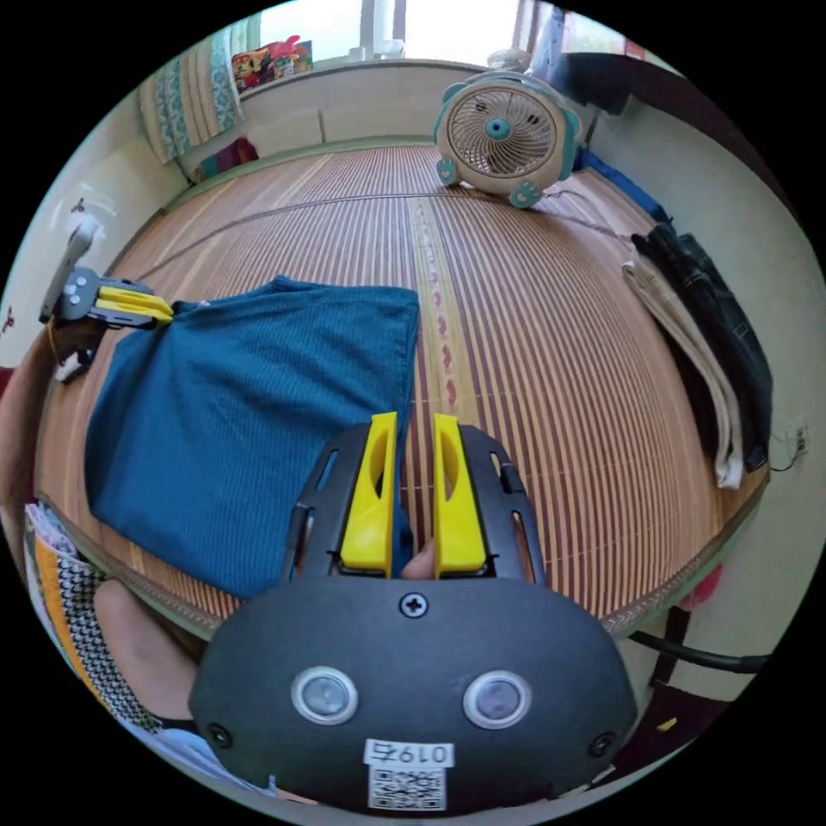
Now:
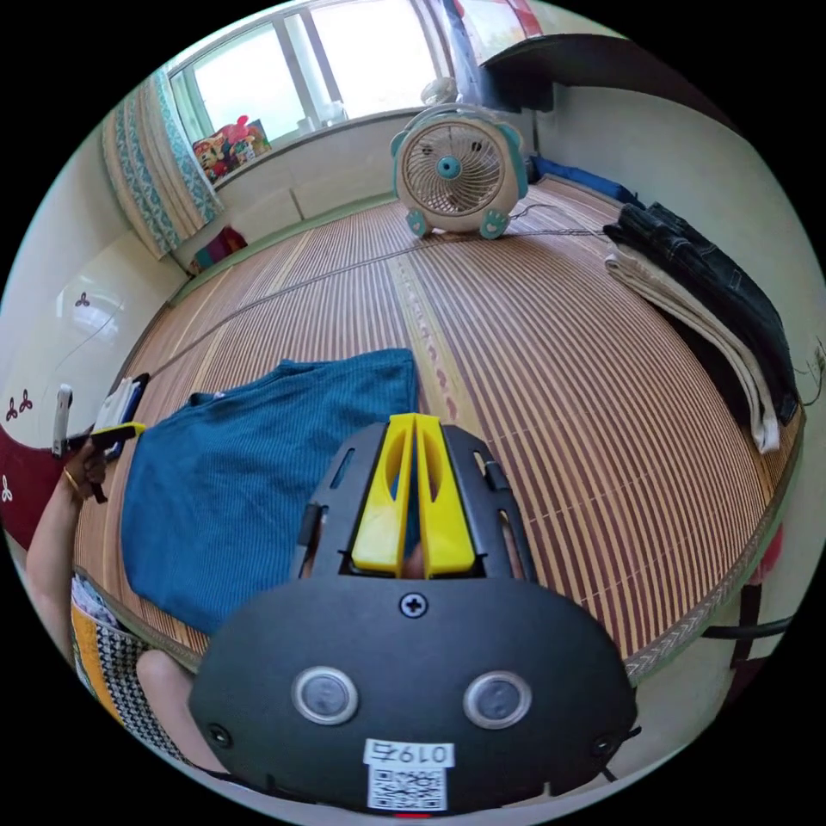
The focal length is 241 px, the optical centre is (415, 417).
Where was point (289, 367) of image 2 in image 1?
[283, 284]
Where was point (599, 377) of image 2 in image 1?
[590, 365]
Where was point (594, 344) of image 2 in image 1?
[593, 335]
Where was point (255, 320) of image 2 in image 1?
[253, 232]
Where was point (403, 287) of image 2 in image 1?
[418, 229]
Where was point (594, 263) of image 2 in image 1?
[611, 262]
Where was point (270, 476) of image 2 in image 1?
[246, 391]
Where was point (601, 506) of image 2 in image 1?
[568, 481]
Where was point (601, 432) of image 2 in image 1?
[580, 415]
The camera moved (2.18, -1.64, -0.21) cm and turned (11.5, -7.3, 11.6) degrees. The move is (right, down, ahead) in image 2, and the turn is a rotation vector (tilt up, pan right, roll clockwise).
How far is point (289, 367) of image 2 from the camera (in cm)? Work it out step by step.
Match in image 1: (283, 284)
Lens distortion: too large to triangulate
Depth by eye: about 38.3 cm
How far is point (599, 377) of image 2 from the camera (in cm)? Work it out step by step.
Match in image 1: (590, 365)
Lens distortion: too large to triangulate
Depth by eye: about 28.0 cm
